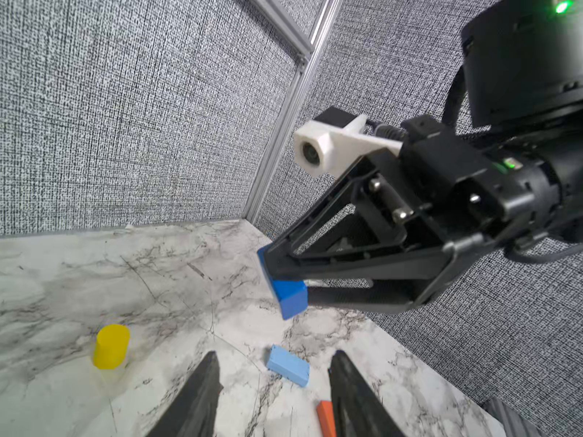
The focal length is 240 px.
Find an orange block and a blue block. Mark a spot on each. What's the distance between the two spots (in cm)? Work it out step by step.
Orange block: pixel (323, 405), depth ≈ 30.9 cm
Blue block: pixel (284, 363), depth ≈ 33.9 cm
Difference in the image plane ≈ 5.9 cm
Depth difference = 33.9 - 30.9 = 3.0 cm
Total distance = √(difference in the image plane² + depth difference²) = √(5.9² + 3.0²) = 6.6 cm
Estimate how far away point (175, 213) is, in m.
0.60
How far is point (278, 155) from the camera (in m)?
0.75
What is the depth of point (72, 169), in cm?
40.0
